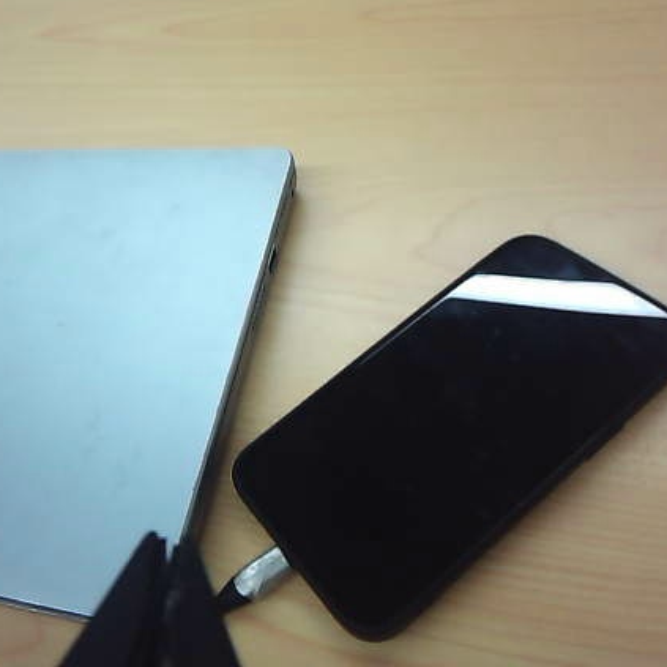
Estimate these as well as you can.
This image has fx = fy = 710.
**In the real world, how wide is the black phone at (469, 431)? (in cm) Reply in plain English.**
Maybe 8.1 centimeters.

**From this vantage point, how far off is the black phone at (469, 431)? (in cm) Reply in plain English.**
I'd say 24.8 centimeters.

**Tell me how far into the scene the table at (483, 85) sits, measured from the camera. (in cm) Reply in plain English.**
Depth: 38.8 centimeters.

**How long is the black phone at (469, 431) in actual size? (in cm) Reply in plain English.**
It measures roughly 16.4 centimeters.

